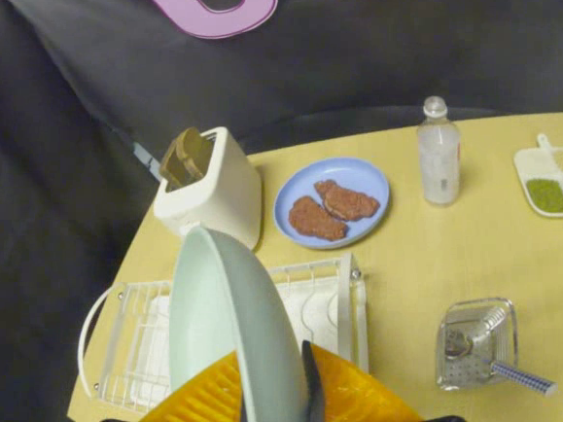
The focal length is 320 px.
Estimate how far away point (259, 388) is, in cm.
8.3
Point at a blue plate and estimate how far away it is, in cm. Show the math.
Location: (349, 171)
Endpoints: (274, 203), (388, 203)
Apparent span = 388 - 274 = 114 px
Physical span ~ 20.2 cm
Distance = focal length * physical span / apparent span = 320 * 20.2 / 114 = 56.7 cm
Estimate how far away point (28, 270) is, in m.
0.57
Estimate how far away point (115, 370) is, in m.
0.47
